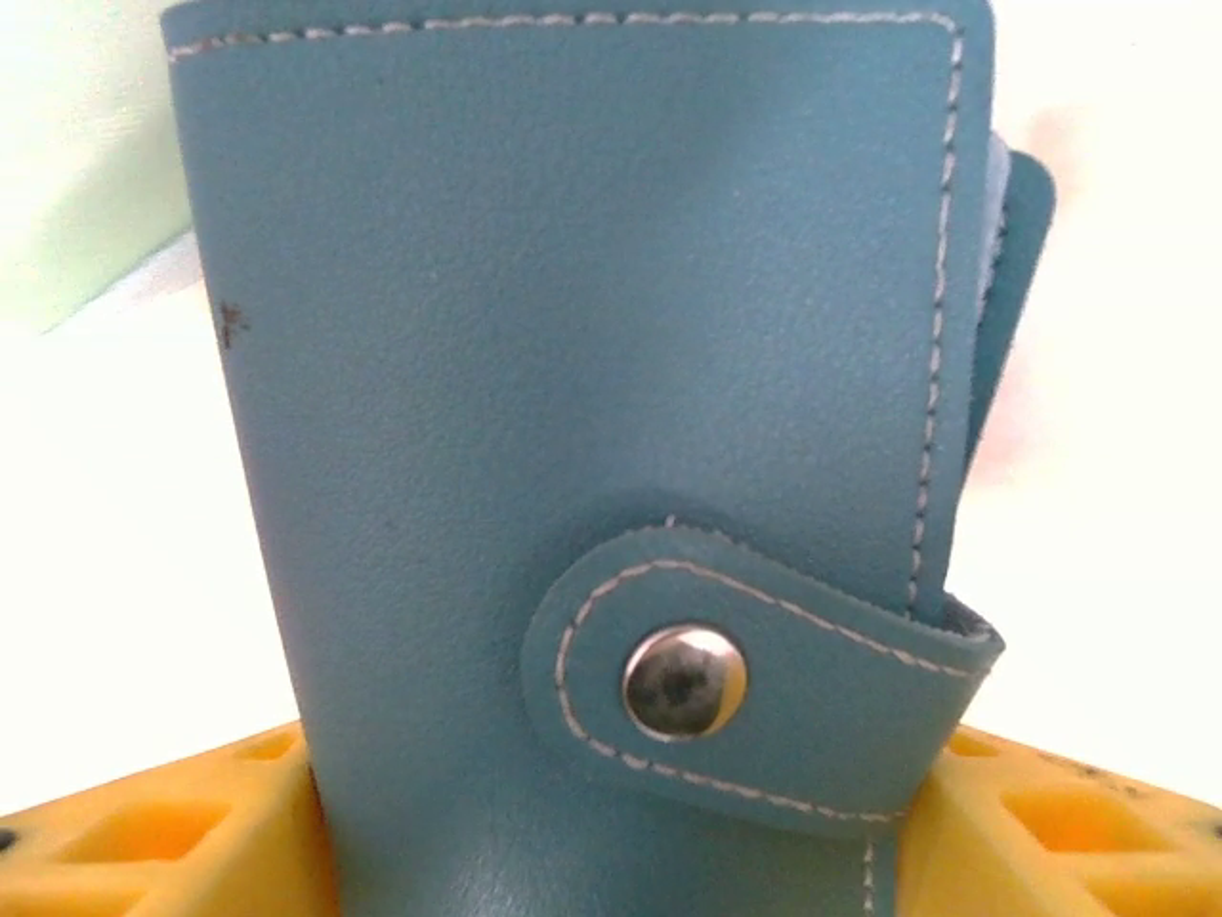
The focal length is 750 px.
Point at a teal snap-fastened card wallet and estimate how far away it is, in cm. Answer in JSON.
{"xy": [573, 383], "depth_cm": 5.6}
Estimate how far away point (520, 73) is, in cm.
4.9
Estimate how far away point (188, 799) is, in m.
0.070
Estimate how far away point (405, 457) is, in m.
0.057
